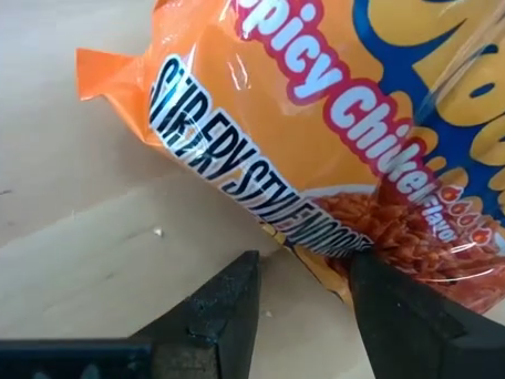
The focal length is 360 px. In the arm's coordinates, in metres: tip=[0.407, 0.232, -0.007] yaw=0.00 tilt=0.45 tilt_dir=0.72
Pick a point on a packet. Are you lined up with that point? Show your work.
Packet: at (400, 123)
Going straight down, the gripper lands at: (305, 265)
Gap right in the image: about 0.001 m
Gap up in the image: about 0.037 m
Image right, in the arm's axes = (cos(yaw), sin(yaw)) = (cos(0.00), sin(0.00)) = (1.000, 0.000)
Image up, in the arm's axes = (-sin(yaw), cos(yaw)) = (0.000, 1.000)
Move = gap right * image right + gap up * image up = 0.001 * (1.000, 0.000) + 0.037 * (0.000, 1.000) = (0.001, 0.037) m
Target = tip + move = (0.407, 0.232) + (0.001, 0.037) = (0.408, 0.269) m
Length of the move = sqrt(0.001^2 + 0.037^2) = 0.037 m
Lined up (within 0.02 m)? 0.037 >= 0.02, so no
